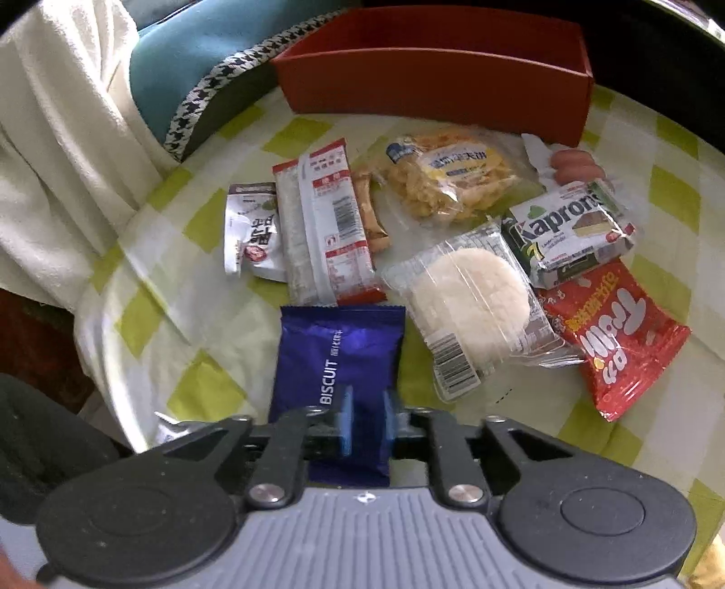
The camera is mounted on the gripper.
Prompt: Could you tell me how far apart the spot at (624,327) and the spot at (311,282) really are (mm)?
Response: 190mm

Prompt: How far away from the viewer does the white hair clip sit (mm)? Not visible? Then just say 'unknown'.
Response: unknown

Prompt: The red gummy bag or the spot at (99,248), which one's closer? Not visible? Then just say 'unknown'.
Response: the red gummy bag

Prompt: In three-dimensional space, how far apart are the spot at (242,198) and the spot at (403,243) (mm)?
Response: 132mm

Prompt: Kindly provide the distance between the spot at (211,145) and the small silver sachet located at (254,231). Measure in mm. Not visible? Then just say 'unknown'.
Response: 188mm

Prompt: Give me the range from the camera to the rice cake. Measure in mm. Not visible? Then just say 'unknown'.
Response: 149mm

